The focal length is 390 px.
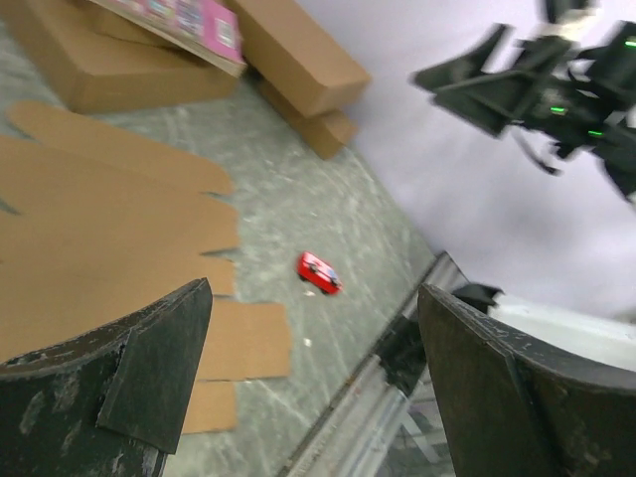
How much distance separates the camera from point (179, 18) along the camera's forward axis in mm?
476

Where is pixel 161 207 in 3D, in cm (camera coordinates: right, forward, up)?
(-18.2, 45.3, 4.0)

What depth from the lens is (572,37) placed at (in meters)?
0.381

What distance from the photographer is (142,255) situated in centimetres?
41.1

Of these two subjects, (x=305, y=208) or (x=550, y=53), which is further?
(x=305, y=208)

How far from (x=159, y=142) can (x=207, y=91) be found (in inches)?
5.07

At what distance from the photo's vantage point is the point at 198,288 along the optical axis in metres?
0.134

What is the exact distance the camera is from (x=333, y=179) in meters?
0.718

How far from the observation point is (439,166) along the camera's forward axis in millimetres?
809

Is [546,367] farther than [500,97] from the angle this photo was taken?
No

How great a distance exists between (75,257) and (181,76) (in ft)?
0.894

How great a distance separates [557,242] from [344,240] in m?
0.430

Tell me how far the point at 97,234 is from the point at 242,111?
335mm

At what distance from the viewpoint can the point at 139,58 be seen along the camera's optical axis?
17.94 inches

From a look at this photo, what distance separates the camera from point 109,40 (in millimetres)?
439

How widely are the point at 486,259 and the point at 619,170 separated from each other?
0.450 meters

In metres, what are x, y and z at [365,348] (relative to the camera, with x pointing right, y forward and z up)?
(0.070, 0.563, -0.155)

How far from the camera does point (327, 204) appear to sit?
667mm

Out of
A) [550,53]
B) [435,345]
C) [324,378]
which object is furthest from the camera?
[324,378]

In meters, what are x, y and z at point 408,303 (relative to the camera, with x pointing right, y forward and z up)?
(0.162, 0.687, -0.110)

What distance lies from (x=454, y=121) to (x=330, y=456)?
630 mm

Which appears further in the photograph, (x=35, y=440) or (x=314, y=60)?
(x=314, y=60)

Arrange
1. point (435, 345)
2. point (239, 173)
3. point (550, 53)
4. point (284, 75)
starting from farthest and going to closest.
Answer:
point (284, 75)
point (239, 173)
point (550, 53)
point (435, 345)
